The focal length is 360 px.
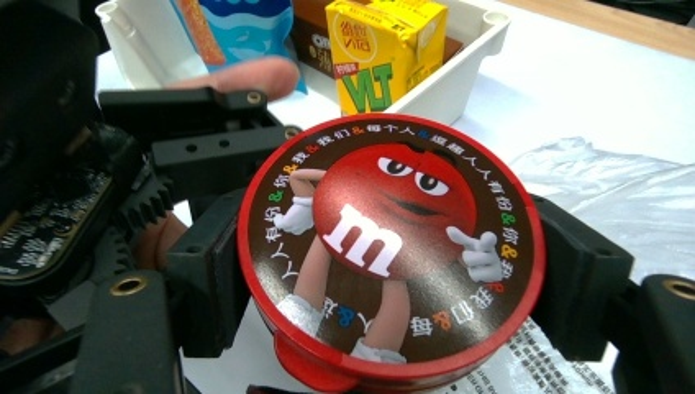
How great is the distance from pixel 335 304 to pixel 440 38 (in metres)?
0.20

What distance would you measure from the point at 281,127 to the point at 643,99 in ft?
1.08

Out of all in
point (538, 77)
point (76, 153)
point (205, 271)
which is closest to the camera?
point (205, 271)

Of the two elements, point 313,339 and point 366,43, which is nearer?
point 313,339

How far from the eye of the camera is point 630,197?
0.17 m

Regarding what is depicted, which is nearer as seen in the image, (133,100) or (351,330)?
(351,330)

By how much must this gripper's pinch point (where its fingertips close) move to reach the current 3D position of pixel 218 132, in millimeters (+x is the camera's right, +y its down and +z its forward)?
(-54, -29, 13)

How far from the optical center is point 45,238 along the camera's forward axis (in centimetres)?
8.0

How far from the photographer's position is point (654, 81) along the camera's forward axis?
12.19 inches

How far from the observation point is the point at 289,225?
69 mm

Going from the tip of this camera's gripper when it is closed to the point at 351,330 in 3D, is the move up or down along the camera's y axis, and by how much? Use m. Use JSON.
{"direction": "down", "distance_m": 0.018}

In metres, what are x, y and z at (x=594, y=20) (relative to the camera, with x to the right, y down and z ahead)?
(0.278, -0.197, 0.396)

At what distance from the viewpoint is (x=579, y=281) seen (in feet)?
0.20

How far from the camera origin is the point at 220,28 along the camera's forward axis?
28.6cm

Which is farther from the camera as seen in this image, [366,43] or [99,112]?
[366,43]

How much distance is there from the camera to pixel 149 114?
11.2 centimetres

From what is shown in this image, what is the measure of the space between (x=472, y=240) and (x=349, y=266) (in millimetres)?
24

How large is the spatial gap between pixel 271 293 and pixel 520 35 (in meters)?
0.40

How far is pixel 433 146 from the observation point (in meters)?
0.08

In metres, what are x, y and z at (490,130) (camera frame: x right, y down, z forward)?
(0.119, -0.054, 0.293)

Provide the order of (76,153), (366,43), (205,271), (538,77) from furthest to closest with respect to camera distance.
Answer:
(538,77), (366,43), (76,153), (205,271)

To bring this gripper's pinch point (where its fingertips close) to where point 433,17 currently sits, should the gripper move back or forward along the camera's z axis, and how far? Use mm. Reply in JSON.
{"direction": "forward", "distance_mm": 86}

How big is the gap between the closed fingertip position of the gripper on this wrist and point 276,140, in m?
0.04

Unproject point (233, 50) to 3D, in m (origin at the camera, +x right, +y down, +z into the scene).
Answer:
(-0.096, -0.124, 0.300)

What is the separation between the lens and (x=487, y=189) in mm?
75

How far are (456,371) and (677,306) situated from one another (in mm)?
35
